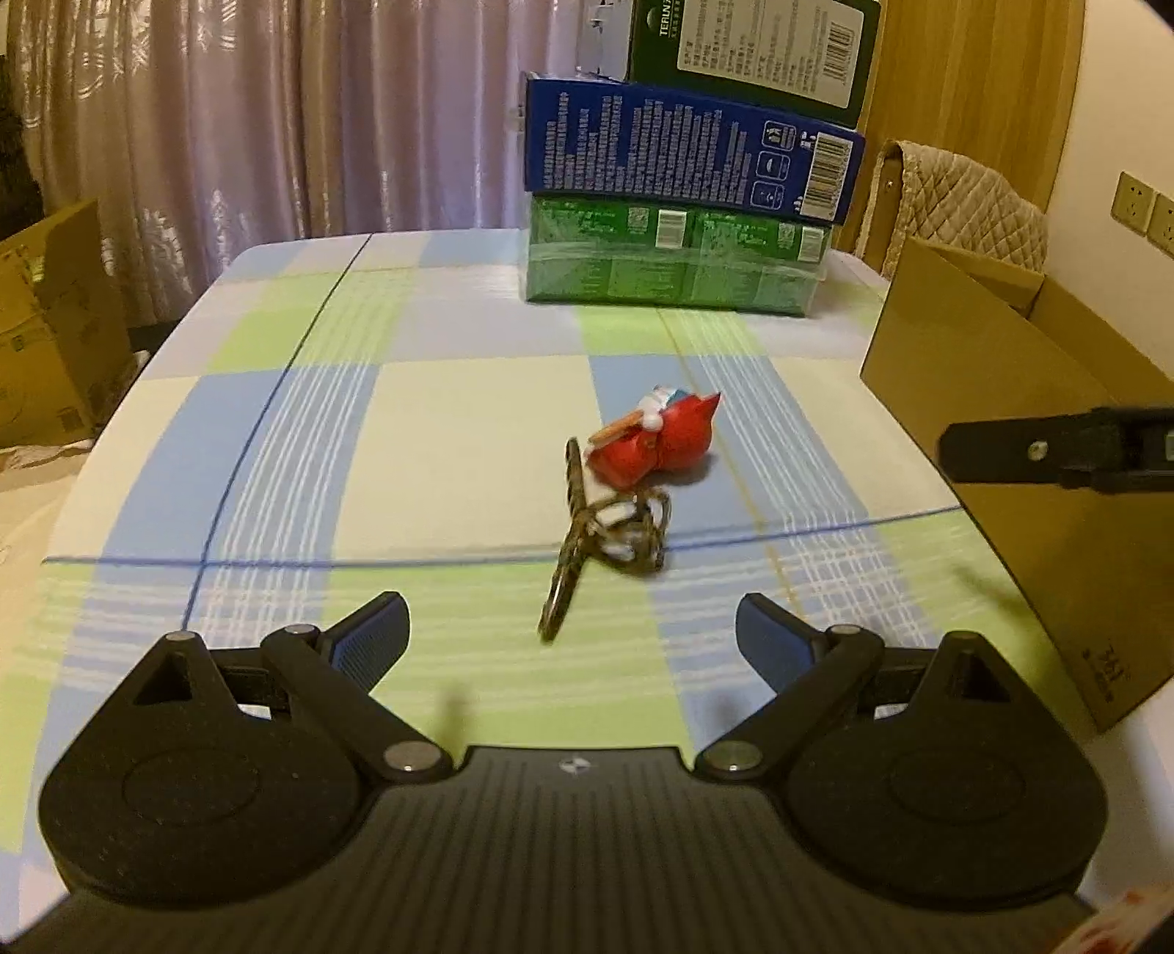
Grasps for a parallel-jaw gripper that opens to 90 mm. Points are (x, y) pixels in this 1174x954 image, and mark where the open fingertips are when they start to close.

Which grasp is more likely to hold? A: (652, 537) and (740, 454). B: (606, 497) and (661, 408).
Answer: B

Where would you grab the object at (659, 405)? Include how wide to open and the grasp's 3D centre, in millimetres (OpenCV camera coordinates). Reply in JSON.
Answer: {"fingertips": [[608, 412], [705, 493]], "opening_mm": 77, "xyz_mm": [43, -9, 293]}

